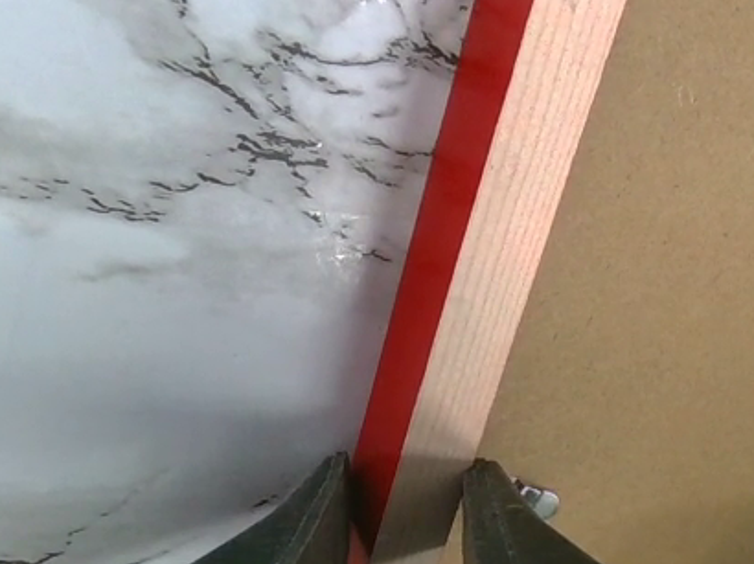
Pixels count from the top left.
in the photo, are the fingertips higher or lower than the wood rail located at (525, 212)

Lower.

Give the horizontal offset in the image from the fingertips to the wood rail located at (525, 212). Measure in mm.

Right by 20mm.

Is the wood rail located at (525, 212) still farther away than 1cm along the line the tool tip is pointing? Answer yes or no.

Yes.

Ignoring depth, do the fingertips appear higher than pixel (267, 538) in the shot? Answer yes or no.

Yes.

